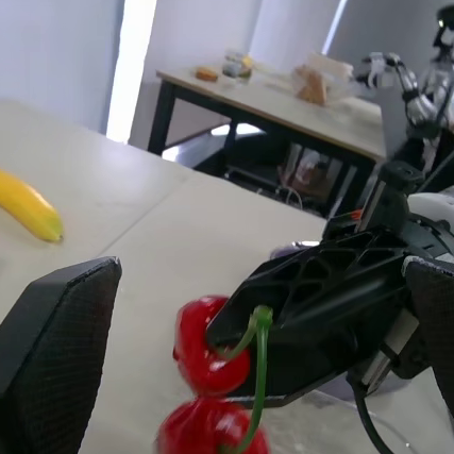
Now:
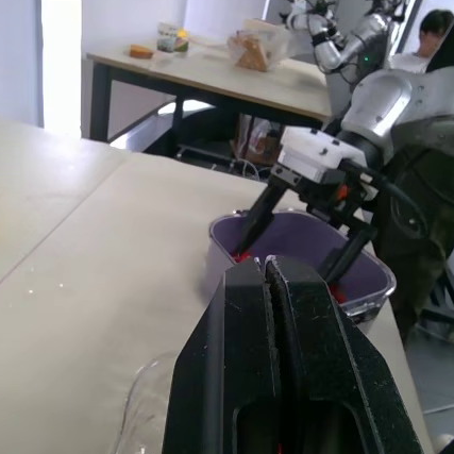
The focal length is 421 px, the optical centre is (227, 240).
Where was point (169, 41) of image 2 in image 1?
[234, 67]
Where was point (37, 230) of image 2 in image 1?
[105, 235]
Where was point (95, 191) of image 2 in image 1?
[158, 205]
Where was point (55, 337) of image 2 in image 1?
[117, 339]
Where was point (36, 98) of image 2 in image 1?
[105, 107]
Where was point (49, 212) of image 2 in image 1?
[116, 219]
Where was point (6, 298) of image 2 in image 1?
hidden
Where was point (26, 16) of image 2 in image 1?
[108, 32]
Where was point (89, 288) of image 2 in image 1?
[149, 297]
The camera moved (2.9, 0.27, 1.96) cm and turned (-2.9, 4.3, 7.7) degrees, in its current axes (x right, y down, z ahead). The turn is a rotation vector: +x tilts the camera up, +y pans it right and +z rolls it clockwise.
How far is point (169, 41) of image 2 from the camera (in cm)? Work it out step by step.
Match in image 1: (234, 67)
Lens distortion: small
Corrected for the turn = (234, 67) rotated by (2.9, -4.3, -7.7) degrees = (177, 44)
Parallax in x = 177 − 169 = 8 px, too small to triangulate
Depth by eye ≈ 148.2 cm
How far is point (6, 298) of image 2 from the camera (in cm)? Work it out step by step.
Match in image 1: hidden, so can't triangulate
Depth by eye ≈ 36.6 cm
